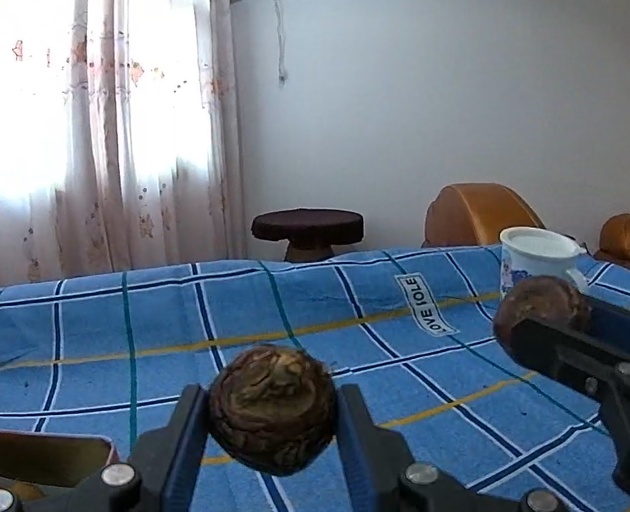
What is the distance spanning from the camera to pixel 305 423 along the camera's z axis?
0.102 metres

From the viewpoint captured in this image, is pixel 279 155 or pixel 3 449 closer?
pixel 3 449

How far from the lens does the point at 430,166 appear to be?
2.424 metres

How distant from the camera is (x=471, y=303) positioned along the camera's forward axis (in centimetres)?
46.7

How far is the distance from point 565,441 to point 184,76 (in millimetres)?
2180

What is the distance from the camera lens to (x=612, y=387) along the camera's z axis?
0.092 meters

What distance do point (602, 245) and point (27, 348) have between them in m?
2.853

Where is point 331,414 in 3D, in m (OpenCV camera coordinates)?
(0.005, 0.044, 0.108)

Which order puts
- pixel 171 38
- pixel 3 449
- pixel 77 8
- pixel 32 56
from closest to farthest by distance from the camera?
pixel 3 449 → pixel 32 56 → pixel 77 8 → pixel 171 38

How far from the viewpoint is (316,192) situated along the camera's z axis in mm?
2589

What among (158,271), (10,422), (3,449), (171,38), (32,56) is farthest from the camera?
(171,38)

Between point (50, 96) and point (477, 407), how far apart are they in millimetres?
1414

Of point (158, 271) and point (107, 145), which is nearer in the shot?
point (158, 271)

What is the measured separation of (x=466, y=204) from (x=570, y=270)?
43.00 inches

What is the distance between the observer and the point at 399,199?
250.1cm

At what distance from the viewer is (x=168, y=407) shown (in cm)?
28.1

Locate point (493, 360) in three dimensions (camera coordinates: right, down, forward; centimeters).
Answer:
(16.8, 9.3, 34.9)

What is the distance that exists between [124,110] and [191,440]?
5.318 ft

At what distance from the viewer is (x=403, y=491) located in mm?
72

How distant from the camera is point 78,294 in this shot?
0.376 m

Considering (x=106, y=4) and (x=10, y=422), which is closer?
(x=10, y=422)

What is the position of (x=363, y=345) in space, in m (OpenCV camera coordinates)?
(0.047, 0.085, 0.386)

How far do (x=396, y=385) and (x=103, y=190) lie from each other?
1.392 meters
